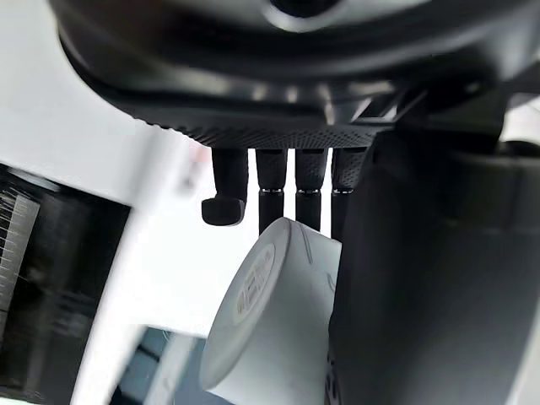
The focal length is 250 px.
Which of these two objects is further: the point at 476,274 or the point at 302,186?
the point at 302,186

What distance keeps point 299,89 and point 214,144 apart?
0.046 metres

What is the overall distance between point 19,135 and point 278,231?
647 millimetres

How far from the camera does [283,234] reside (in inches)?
3.21

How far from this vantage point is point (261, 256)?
0.092 m

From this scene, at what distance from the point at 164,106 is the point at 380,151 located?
0.047 meters

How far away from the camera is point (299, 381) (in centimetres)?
6.3

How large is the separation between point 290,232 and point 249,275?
2.5 cm

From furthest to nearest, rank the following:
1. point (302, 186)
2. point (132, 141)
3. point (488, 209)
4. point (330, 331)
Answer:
1. point (132, 141)
2. point (302, 186)
3. point (330, 331)
4. point (488, 209)

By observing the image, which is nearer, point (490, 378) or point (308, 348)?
point (490, 378)

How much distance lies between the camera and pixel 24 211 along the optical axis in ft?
1.678

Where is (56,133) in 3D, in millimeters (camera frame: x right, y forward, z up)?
(-433, 483, 157)

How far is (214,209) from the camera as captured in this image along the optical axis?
0.444ft

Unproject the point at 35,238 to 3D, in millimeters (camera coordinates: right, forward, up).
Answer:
(-517, 528, -49)

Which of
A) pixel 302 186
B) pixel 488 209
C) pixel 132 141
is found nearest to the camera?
pixel 488 209

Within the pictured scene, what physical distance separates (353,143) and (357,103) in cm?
2.4

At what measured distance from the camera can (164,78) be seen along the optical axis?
49 mm

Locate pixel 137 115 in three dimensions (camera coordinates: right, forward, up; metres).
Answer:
(-0.034, 0.061, 0.024)

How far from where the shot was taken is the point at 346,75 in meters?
0.046

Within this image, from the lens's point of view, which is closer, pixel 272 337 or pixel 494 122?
pixel 494 122

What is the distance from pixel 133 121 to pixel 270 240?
1.770ft

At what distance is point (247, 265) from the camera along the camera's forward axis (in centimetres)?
10.2

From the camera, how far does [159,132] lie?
499 millimetres
